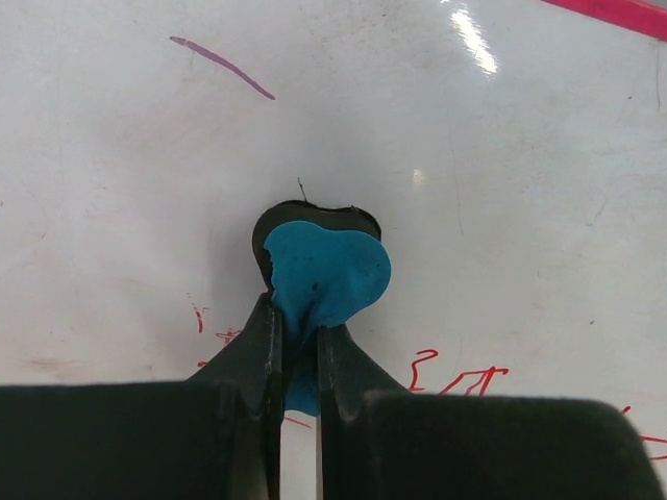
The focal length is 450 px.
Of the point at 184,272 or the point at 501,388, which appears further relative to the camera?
the point at 501,388

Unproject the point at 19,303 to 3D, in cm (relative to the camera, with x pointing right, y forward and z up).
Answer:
(-11.3, 15.3, -1.9)

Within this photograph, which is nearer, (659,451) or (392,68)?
(392,68)

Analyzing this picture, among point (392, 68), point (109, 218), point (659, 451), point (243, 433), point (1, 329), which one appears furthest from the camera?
point (659, 451)

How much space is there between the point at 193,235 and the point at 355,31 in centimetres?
7.5

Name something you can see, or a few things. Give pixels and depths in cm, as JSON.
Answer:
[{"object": "blue-and-black eraser", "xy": [324, 274], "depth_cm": 11.9}, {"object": "red writing", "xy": [464, 380], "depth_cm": 16.6}, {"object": "purple stroke", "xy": [224, 63], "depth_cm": 11.6}]

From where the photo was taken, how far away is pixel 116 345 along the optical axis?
6.41 inches

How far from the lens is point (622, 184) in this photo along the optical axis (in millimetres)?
130

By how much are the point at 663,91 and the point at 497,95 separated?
0.135 ft

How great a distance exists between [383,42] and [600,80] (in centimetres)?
5.6

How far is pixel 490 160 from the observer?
128mm

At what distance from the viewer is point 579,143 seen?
0.125m

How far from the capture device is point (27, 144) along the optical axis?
0.416 feet

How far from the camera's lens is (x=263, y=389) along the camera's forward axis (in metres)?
0.076

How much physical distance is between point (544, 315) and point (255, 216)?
0.324 ft

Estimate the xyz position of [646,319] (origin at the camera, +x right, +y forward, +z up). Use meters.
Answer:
(0.101, 0.150, -0.022)

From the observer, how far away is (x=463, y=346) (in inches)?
6.21

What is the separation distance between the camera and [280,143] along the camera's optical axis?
0.414 ft
